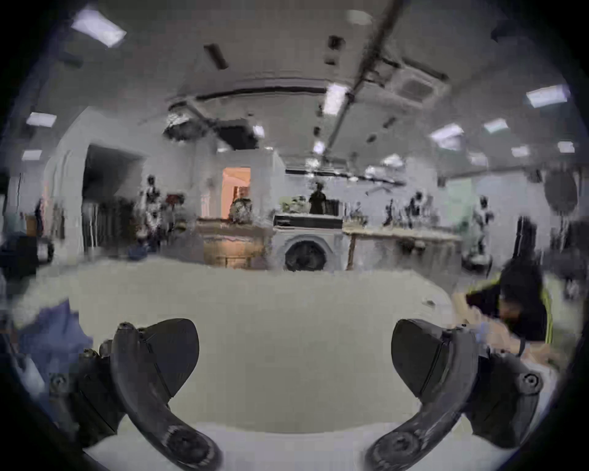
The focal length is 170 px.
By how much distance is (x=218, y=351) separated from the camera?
0.35 meters

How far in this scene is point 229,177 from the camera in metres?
6.16

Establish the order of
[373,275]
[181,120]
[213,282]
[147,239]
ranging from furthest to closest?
1. [181,120]
2. [147,239]
3. [373,275]
4. [213,282]

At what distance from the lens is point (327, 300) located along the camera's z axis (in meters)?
0.64

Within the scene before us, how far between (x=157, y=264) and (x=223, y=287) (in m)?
0.55

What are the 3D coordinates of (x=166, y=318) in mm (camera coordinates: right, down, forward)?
(-412, 267, 421)

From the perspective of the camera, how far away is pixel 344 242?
1463mm

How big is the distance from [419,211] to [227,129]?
579.8cm

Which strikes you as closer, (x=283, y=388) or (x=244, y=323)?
(x=283, y=388)

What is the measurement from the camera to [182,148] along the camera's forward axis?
489.4 centimetres

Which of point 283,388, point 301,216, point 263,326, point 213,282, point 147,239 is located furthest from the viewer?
point 147,239

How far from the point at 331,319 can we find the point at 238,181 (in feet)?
21.39

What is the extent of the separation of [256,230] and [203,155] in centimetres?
543.9

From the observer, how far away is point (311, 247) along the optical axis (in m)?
1.47

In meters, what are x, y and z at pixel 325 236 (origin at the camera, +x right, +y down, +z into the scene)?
(0.256, 0.006, 1.427)

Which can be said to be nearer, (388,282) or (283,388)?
(283,388)

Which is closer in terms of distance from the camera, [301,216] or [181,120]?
[301,216]

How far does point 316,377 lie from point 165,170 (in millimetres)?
6240

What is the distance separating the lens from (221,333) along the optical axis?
0.42m

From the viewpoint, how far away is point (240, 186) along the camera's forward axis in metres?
6.22

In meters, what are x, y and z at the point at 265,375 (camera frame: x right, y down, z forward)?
(-0.063, 0.303, 0.297)

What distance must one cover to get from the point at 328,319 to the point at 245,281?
437 millimetres

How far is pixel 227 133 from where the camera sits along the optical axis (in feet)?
15.26
